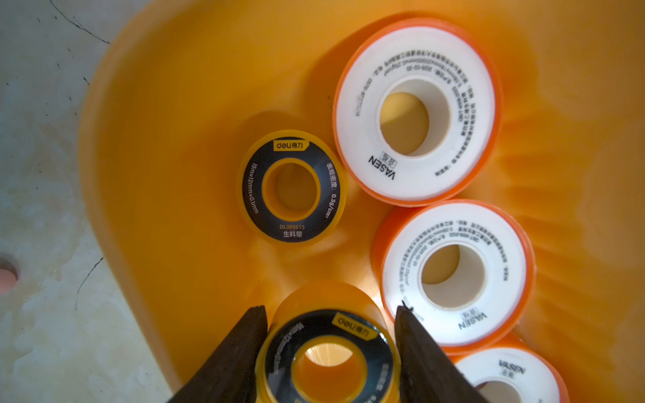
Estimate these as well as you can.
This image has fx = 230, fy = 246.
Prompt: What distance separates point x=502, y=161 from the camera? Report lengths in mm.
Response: 114 mm

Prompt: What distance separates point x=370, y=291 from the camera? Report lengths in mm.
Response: 128 mm

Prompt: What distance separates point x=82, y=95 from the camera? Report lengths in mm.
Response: 122 mm

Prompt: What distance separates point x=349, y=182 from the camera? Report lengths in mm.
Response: 119 mm

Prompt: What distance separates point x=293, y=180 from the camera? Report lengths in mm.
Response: 116 mm

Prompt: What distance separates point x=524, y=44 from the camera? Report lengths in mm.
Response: 89 mm

